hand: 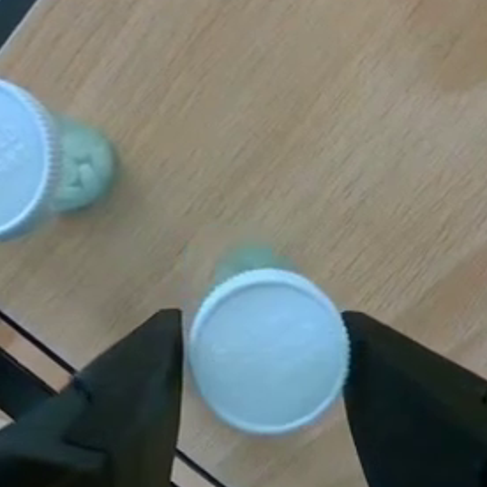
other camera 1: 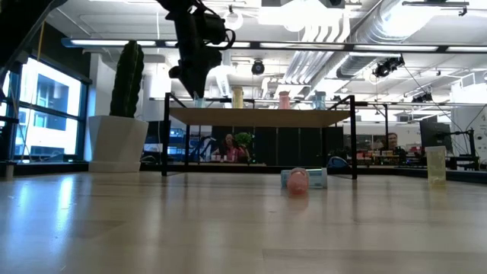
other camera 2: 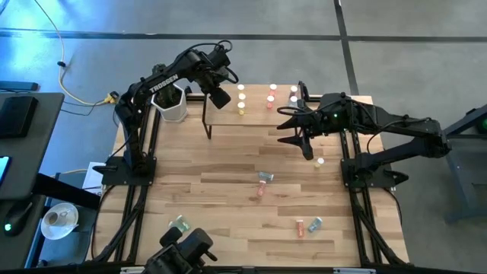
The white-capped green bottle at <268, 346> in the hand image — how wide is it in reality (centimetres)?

2.7 centimetres

